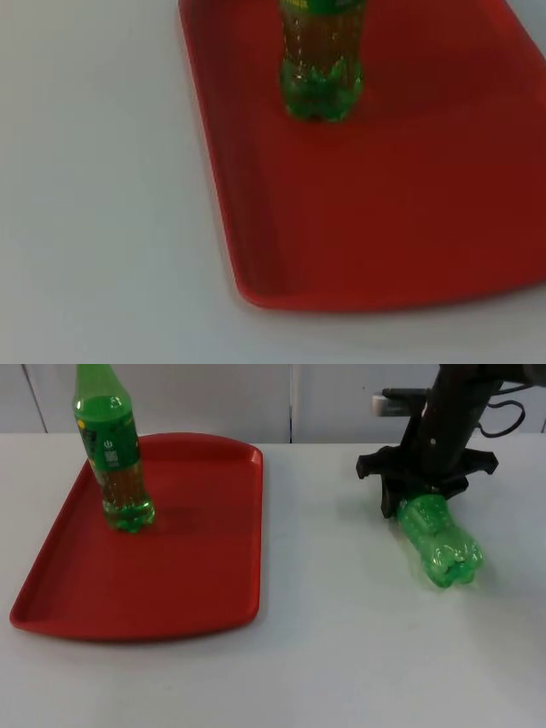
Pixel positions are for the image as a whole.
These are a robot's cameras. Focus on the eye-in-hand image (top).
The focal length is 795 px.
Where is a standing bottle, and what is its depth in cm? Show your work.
Location: (323, 21)
Opposite edges: (282, 19), (363, 19)
Size in pixels = 363 - 282 = 81 px
True size ≈ 5.2 cm
Distance = focal length × true size / size in pixels = 795 × 5.2 / 81 = 51.0 cm
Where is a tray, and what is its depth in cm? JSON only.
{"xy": [456, 203], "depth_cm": 51.9}
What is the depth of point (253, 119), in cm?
58.0
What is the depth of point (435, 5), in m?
0.66
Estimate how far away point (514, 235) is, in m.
0.50
